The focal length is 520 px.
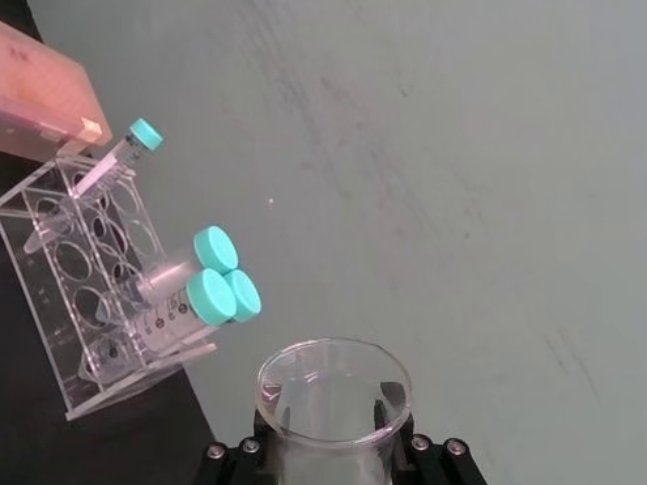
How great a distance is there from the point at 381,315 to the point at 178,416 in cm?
34.1

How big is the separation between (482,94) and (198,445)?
523 mm

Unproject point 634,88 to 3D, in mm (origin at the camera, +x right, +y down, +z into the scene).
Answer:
(360, -180, 607)

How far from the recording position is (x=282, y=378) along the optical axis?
15.0 centimetres

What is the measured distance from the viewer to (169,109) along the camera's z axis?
791mm

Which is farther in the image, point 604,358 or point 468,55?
point 468,55

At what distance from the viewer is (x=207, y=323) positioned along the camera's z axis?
30.3 centimetres

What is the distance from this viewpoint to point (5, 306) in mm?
315

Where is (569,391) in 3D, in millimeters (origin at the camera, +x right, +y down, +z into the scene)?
(286, 173, 622)

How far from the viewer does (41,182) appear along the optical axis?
34.9 centimetres

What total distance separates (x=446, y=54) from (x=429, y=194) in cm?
18.4

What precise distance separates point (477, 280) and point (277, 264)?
0.268 meters

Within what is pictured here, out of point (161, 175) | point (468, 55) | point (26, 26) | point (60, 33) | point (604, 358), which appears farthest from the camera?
point (60, 33)

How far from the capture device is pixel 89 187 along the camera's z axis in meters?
0.335

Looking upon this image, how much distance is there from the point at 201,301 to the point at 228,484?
18.0 centimetres

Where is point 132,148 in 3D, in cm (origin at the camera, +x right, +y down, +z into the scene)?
(-12.8, -6.3, 33.5)

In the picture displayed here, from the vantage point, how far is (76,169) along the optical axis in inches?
13.23

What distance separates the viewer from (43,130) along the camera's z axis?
14.53 inches

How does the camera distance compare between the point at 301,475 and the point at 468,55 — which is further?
the point at 468,55

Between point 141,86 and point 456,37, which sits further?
point 141,86

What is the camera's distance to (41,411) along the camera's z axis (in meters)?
0.304

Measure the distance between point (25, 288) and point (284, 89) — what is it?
0.495 m

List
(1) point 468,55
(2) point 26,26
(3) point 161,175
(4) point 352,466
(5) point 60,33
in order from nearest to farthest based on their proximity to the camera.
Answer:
(4) point 352,466 → (2) point 26,26 → (1) point 468,55 → (3) point 161,175 → (5) point 60,33
